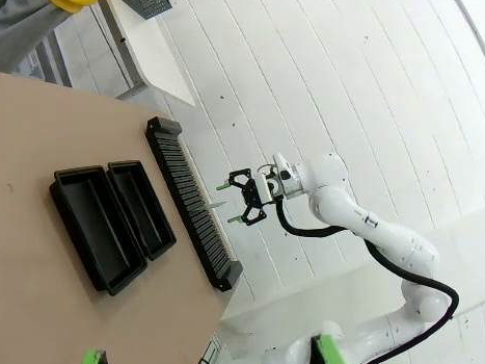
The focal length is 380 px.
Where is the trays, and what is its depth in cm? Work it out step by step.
Pixel: (104, 230)
Endpoints: (71, 169), (126, 286)
Apparent size = √((126 - 71)² + (286 - 169)²) = 129 px
Physical size ≈ 19.1 cm
Distance = focal length · physical size / apparent size = 380 · 19.1 / 129 = 56.3 cm
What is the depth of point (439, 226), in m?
1.826
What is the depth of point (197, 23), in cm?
196.7
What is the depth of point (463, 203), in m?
1.763
